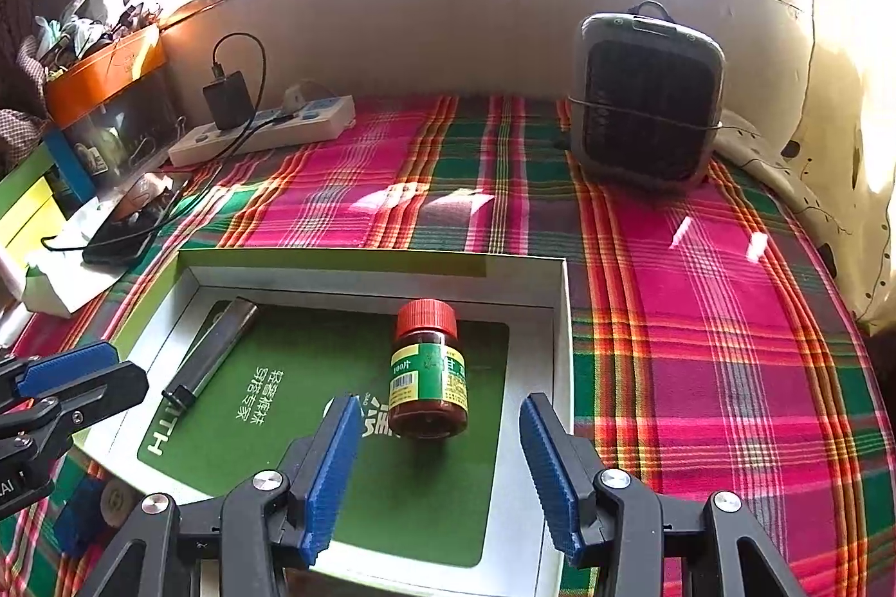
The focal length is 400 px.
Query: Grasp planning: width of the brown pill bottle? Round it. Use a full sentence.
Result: The real-world width of the brown pill bottle is close to 1 inch.
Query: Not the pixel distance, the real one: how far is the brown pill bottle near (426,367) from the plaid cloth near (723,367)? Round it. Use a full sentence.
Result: The straight-line distance between the brown pill bottle near (426,367) and the plaid cloth near (723,367) is 6 inches.
